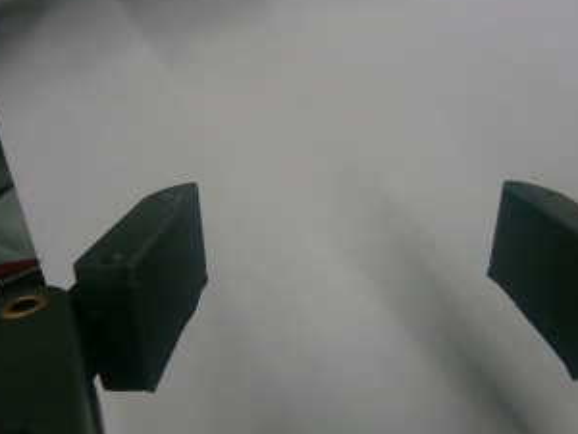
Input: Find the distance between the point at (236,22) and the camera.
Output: approx. 24.8 cm
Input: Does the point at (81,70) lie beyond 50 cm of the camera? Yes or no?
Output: no
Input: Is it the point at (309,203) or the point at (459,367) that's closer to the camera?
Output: the point at (459,367)
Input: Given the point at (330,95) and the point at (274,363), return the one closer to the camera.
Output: the point at (274,363)
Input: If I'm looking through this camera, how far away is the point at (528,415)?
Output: approx. 11.8 cm
